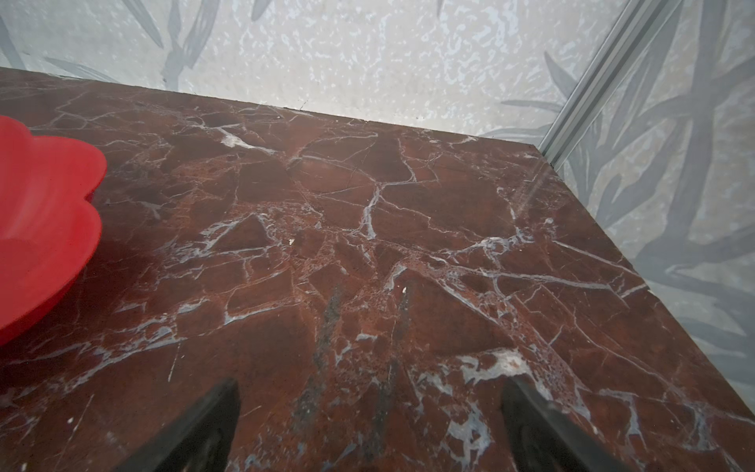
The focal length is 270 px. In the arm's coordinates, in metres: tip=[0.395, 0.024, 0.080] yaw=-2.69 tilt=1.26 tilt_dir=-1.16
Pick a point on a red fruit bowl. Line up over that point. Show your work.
Red fruit bowl: at (53, 169)
Where the gripper would land: (347, 437)
Offset right in the picture ~ -0.216 m
Offset up in the picture ~ 0.135 m
Picture right, in the arm's axes = (cos(yaw), sin(yaw)) = (cos(-2.69), sin(-2.69)) = (-0.900, -0.436)
Picture up, in the arm's axes = (-sin(yaw), cos(yaw)) = (0.436, -0.900)
Move = offset right * picture right + offset up * picture up = -0.216 * (-0.900, -0.436) + 0.135 * (0.436, -0.900) = (0.253, -0.027) m
Target = tip + move = (0.395, 0.024) + (0.253, -0.027) = (0.648, -0.003) m
Distance to move = sqrt(0.253**2 + (-0.027)**2) = 0.254 m
Lined up to begin with (within 0.02 m)? 0.254 >= 0.02, so no
